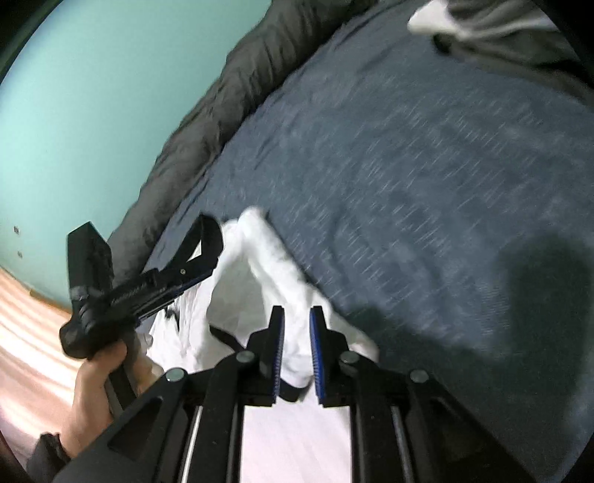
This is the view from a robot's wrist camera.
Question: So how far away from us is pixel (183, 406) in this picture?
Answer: 6.2 centimeters

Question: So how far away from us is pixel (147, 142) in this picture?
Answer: 82.3 centimeters

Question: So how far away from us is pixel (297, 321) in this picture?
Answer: 18.4 centimeters

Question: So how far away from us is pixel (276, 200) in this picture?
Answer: 30.9 centimeters

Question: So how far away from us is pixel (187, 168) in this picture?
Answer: 74.0 centimeters

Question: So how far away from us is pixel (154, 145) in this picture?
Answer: 84.7 centimeters

